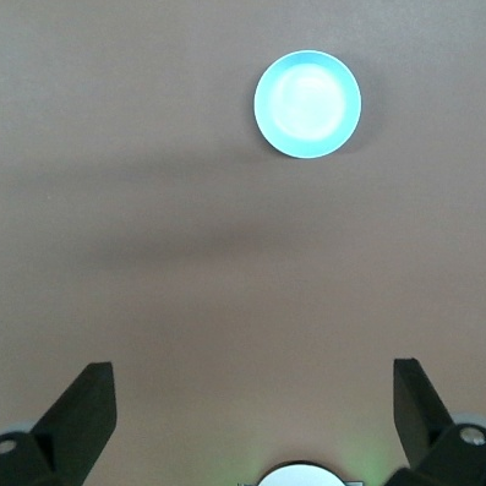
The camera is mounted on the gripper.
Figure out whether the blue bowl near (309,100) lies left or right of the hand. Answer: right
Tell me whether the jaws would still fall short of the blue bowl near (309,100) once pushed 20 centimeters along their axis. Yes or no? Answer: yes
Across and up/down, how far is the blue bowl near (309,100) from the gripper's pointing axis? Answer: right by 4.2 centimeters, up by 12.4 centimeters
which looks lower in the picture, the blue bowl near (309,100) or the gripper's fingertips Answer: the gripper's fingertips
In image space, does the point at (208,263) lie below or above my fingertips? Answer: above
